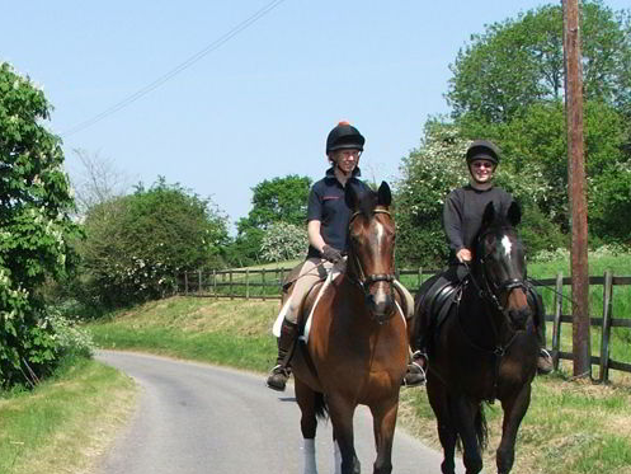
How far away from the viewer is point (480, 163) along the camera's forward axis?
835cm

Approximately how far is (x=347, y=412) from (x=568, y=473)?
3.02m

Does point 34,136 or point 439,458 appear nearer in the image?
point 439,458

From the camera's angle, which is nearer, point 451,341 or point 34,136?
point 451,341

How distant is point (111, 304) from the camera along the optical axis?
60362 mm

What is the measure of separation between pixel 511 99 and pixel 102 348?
3489cm

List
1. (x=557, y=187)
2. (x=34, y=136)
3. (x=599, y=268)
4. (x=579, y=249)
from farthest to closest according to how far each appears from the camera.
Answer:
(x=557, y=187), (x=599, y=268), (x=34, y=136), (x=579, y=249)

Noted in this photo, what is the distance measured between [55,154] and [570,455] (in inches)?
582

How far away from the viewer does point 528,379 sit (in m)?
7.81

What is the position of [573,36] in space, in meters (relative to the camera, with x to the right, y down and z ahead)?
(4.09, -3.18, 15.86)

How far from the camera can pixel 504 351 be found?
765 centimetres

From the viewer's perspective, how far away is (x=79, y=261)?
73.9ft

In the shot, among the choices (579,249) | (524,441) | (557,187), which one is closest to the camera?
(524,441)

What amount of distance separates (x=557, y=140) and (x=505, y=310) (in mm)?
55408

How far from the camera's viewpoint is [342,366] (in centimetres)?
733

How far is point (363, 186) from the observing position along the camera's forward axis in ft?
25.4

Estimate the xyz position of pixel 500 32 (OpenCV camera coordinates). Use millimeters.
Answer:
(12867, -14193, 69304)

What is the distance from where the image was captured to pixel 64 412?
1492 cm

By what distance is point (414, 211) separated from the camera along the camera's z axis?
5062 cm

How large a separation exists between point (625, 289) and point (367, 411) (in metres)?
12.1

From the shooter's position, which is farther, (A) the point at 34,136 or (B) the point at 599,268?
(B) the point at 599,268

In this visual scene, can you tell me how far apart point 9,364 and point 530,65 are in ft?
173

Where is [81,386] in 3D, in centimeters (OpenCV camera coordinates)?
(-478, 307, 2034)
